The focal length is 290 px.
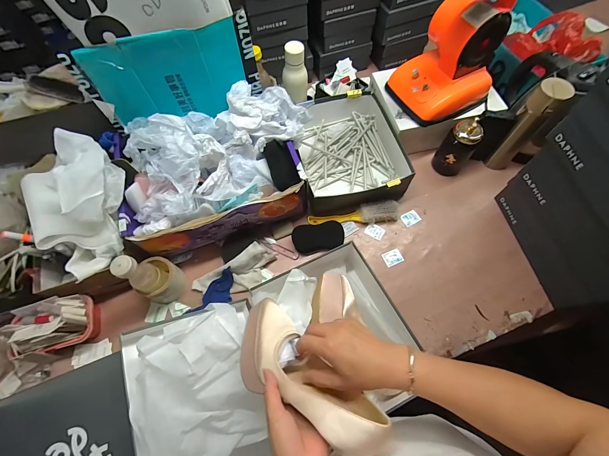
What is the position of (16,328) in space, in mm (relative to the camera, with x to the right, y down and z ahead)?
(-586, 204, 580)

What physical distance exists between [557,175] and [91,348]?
3.279 feet

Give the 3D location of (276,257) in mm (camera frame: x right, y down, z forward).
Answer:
(-69, 72, 702)

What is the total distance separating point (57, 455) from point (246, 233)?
1.646 feet

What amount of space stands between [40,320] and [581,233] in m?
1.060

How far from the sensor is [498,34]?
23.88 inches

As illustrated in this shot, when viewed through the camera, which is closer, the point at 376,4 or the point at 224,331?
the point at 224,331

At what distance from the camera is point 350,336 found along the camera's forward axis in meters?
0.362

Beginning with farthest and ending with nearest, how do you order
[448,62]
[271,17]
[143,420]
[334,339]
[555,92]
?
[271,17]
[448,62]
[555,92]
[143,420]
[334,339]

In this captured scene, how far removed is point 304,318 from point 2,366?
2.164 feet

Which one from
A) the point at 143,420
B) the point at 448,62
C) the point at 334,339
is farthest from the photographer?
the point at 448,62

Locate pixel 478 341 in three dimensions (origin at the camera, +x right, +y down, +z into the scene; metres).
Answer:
(0.373, 0.244, 0.613)

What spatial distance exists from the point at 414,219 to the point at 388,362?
18.23 inches

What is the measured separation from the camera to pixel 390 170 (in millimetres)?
774

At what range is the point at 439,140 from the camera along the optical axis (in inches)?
29.86

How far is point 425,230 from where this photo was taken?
0.719m

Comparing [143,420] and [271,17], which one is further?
[271,17]

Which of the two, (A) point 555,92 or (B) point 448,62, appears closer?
(A) point 555,92

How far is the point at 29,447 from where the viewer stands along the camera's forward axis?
46.3 cm

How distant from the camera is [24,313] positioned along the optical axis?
595 mm

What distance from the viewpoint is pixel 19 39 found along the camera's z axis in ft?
6.140

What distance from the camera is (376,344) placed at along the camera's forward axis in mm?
360

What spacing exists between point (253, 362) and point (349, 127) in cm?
67.8
